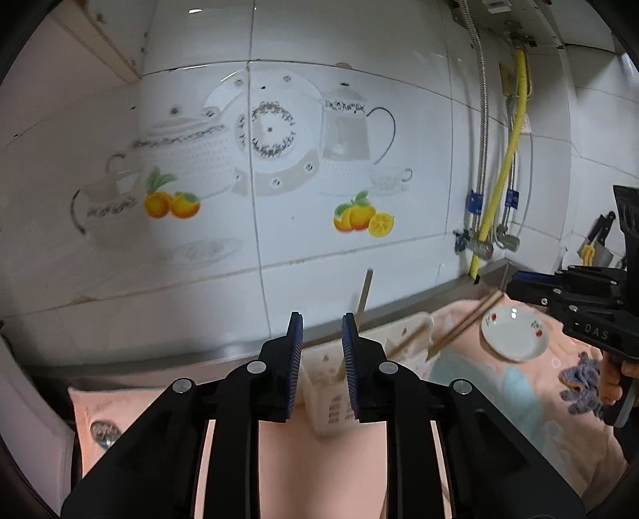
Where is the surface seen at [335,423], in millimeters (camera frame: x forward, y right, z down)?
(272, 18, 219)

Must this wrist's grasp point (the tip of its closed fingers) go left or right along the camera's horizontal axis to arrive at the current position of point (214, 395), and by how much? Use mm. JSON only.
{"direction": "left", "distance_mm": 37}

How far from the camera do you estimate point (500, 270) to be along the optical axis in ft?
1.750

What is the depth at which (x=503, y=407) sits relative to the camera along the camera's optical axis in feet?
0.913

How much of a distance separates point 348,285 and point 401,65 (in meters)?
0.344

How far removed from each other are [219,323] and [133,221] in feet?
0.562

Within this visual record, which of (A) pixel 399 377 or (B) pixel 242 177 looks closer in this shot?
(A) pixel 399 377

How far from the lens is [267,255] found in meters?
0.294

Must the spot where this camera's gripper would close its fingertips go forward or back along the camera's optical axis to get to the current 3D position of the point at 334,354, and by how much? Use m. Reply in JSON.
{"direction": "forward", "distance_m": 0.161}

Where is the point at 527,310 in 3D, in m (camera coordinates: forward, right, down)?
(0.448, 0.519, 0.131)

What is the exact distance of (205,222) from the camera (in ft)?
0.817

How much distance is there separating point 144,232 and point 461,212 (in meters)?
0.509

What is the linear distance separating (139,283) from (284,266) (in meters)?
0.188

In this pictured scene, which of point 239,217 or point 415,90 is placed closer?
point 239,217

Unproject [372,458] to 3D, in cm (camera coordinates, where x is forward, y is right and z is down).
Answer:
(25.0, 7.0, 27.4)

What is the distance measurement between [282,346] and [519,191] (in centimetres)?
70.0

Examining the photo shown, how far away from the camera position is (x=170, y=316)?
10.54 inches

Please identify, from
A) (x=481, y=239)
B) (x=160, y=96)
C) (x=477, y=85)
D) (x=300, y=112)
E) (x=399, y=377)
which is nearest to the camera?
(x=399, y=377)

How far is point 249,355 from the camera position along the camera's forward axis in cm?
30.4

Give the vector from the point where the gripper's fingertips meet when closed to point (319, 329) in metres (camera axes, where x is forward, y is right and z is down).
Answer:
(0.228, -0.004, 0.071)

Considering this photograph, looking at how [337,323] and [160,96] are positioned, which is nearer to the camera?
[160,96]

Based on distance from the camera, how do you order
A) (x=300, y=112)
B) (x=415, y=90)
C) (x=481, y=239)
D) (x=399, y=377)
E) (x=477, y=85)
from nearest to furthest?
(x=399, y=377), (x=300, y=112), (x=415, y=90), (x=477, y=85), (x=481, y=239)

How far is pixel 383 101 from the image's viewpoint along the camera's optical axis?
10.85 inches

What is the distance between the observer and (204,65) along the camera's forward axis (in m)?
0.179

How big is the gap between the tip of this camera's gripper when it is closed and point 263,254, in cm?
18.1

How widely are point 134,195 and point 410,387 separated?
11.33 inches

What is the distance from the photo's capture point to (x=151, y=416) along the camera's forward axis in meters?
0.048
